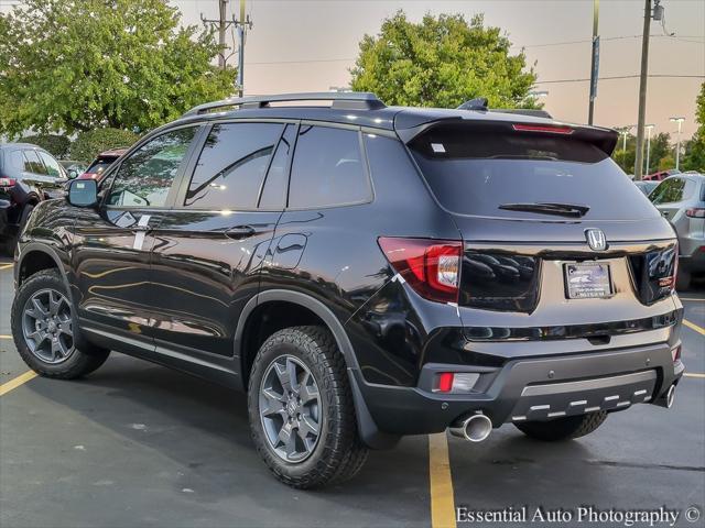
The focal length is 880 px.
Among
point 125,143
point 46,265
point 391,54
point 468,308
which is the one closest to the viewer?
point 468,308

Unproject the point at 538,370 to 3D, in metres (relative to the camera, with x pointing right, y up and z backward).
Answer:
(0.80, -0.46, -3.84)

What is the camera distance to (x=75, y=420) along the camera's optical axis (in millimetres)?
5453

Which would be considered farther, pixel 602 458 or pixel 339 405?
pixel 602 458

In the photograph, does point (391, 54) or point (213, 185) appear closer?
point (213, 185)

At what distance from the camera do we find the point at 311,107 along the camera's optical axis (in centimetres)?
473

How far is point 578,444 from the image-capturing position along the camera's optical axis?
538 cm

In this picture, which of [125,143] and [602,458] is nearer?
[602,458]

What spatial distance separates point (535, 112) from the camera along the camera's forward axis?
5.00m

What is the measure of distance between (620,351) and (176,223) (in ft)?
8.47

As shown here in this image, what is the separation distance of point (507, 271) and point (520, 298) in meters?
0.14

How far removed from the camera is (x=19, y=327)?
21.1ft

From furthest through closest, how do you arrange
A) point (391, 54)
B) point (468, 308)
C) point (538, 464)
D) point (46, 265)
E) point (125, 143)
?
point (391, 54) → point (125, 143) → point (46, 265) → point (538, 464) → point (468, 308)

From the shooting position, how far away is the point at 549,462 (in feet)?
16.5

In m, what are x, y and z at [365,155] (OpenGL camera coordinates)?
(0.06, 0.52, -4.27)

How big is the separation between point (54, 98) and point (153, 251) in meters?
31.5

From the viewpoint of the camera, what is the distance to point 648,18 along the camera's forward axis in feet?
111

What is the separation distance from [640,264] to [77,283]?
364cm

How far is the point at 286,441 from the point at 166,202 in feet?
5.72

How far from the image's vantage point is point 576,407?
4.01 meters

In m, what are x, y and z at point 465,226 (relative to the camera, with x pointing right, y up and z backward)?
(0.49, 0.16, -3.84)

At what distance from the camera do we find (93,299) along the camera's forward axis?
19.1 ft

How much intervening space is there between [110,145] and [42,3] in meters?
6.47
